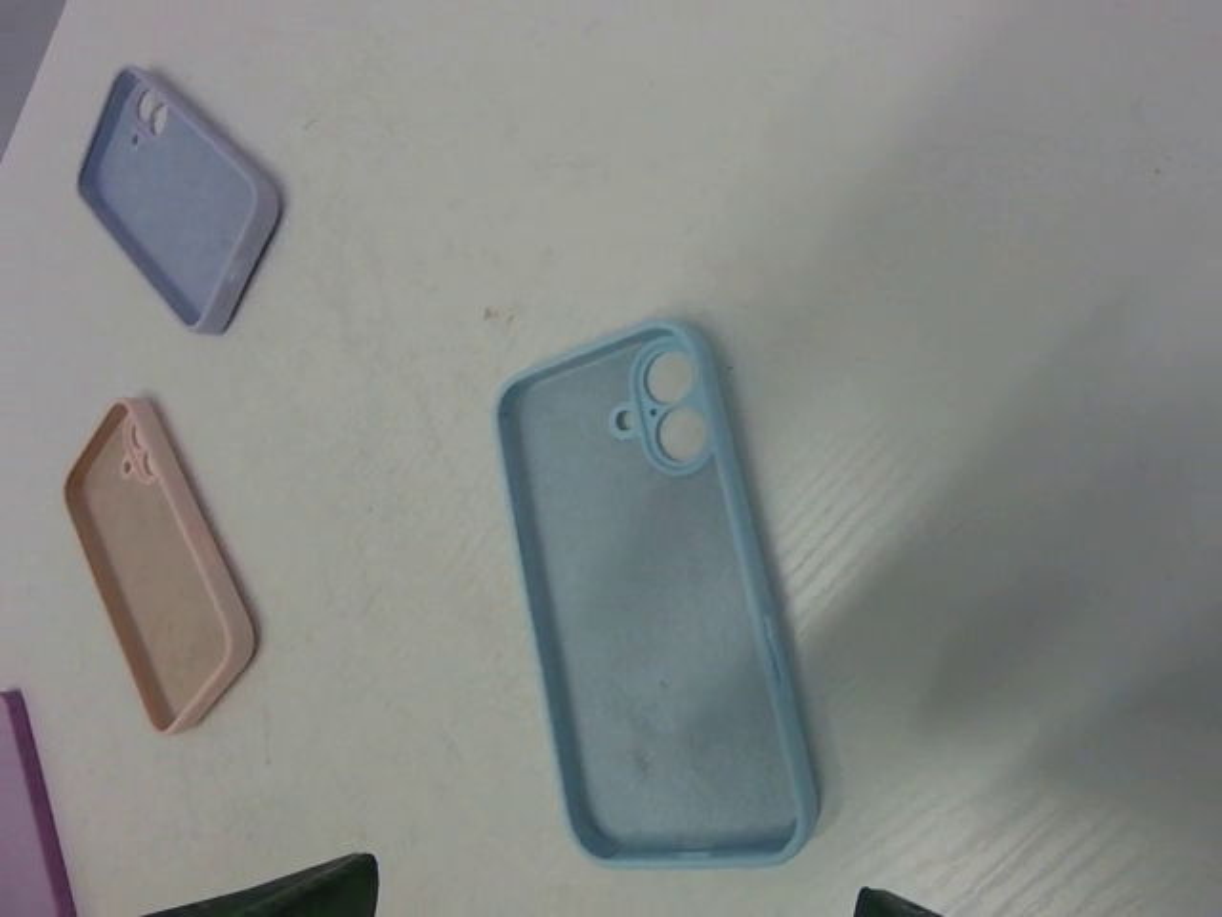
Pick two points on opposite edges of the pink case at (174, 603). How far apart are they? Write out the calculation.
True size ≈ 13.8 cm
Edge pixels: (103, 423), (213, 702)
Size in pixels = sqrt((213 - 103)^2 + (702 - 423)^2) = 300 px
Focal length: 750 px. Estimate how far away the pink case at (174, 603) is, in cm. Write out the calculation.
Distance from the camera = focal length * true size / size in pixels = 750 * 13.8 / 300 = 34.5 cm
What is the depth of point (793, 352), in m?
0.189
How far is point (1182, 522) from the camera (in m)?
0.155
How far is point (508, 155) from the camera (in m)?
0.221
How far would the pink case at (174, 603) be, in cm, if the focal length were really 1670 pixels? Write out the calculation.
Distance from the camera = focal length * true size / size in pixels = 1670 * 13.8 / 300 = 76.8 cm
